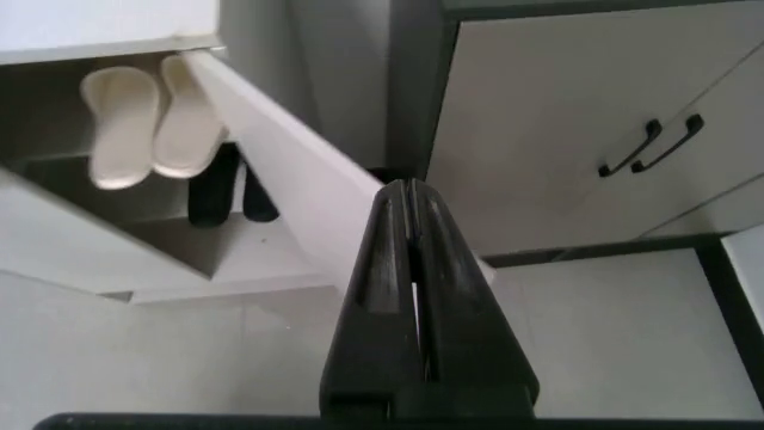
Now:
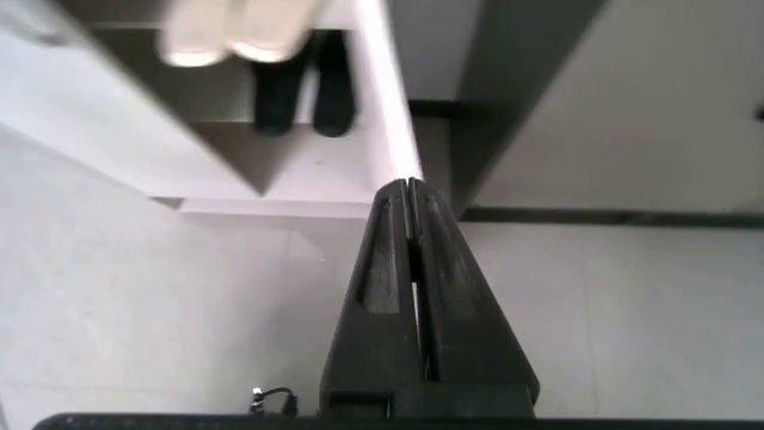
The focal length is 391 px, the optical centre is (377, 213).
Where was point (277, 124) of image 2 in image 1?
[212, 216]
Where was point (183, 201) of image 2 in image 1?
[133, 294]
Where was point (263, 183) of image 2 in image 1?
[209, 268]
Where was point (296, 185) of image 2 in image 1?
[242, 265]
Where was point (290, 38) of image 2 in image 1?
[207, 155]
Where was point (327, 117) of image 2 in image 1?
[257, 206]
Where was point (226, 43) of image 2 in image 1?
[150, 165]
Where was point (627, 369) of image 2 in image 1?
[579, 399]
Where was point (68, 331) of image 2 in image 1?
out of view
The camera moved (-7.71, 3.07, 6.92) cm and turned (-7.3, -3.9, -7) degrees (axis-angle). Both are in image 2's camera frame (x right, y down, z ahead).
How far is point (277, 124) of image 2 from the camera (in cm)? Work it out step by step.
Match in image 1: (212, 216)
Lens distortion: small
Corrected for the turn = (212, 216) rotated by (7.3, 3.9, 7) degrees = (245, 148)
Parallax in x = 245 - 277 = -32 px
Pixels from centre = 245 - 377 = -132 px
Depth = (focal length · move right - pixels from centre · move ahead) / parallax = (391 · (-7.71) - (-132) · 6.92) / (-32) = (-3014.61 - (-913.44)) / (-32) = -2101.17 / (-32) = 65.7 cm
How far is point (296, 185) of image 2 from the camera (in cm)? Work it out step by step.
Match in image 1: (242, 265)
Lens distortion: small
Corrected for the turn = (242, 265) rotated by (7.3, 3.9, 7) degrees = (270, 200)
Parallax in x = 270 - 296 = -26 px
Pixels from centre = 270 - 377 = -107 px
Depth = (focal length · move right - pixels from centre · move ahead) / parallax = (391 · (-7.71) - (-107) · 6.92) / (-26) = (-3014.61 - (-740.44)) / (-26) = -2274.17 / (-26) = 87.5 cm
